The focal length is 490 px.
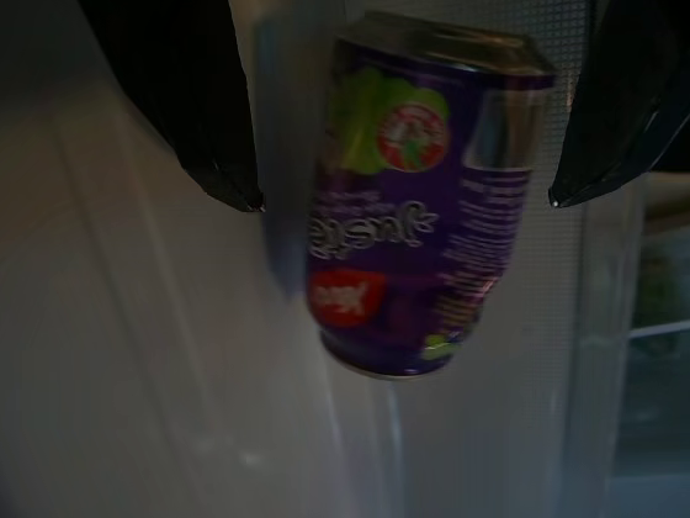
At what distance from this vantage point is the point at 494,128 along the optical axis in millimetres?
103

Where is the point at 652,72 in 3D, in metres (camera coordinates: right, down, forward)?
(0.046, -0.028, 0.072)

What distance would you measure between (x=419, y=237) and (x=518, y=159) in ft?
0.093

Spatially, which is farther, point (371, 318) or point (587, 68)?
point (371, 318)

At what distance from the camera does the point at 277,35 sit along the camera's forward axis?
0.444 ft

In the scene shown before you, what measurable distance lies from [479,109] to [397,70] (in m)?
0.019

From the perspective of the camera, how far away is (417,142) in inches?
4.16

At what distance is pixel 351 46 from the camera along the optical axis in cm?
10.6

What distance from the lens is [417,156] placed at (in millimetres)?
107

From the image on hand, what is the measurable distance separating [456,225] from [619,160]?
0.038 metres

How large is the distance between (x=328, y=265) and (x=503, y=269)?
4.5cm

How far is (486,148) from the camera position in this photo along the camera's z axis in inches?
4.15

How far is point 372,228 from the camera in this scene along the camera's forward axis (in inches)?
4.68

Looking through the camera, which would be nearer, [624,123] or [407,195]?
[624,123]

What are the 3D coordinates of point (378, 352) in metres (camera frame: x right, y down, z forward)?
(0.009, 0.025, 0.129)

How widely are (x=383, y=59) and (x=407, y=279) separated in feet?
0.168

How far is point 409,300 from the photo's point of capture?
12.4 cm

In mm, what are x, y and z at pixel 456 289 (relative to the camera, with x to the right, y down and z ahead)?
(29, 8, 123)

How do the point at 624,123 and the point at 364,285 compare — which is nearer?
the point at 624,123

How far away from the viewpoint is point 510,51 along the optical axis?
0.346ft
